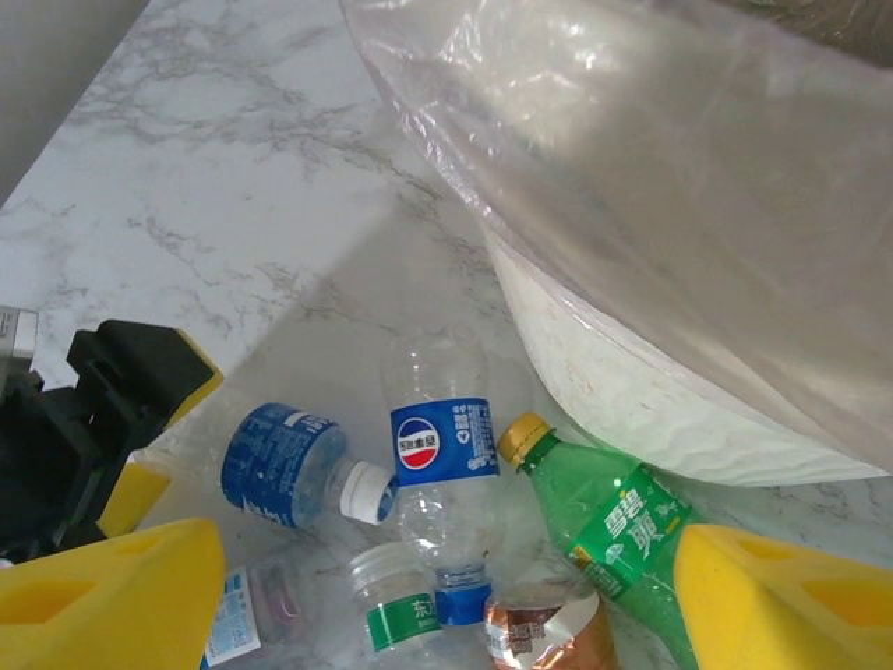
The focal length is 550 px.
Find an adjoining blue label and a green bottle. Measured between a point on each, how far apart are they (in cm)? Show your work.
Adjoining blue label: pixel (441, 436), depth ≈ 28.4 cm
Green bottle: pixel (616, 519), depth ≈ 25.4 cm
Offset across the image ≈ 8.8 cm
Depth offset = 28.4 − 25.4 = 3.0 cm
Distance = √(offset across the image² + depth offset²) = √(8.8² + 3.0²) = 9.3 cm
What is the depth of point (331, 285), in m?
0.399
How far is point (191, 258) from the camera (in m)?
0.434
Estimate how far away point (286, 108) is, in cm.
47.3
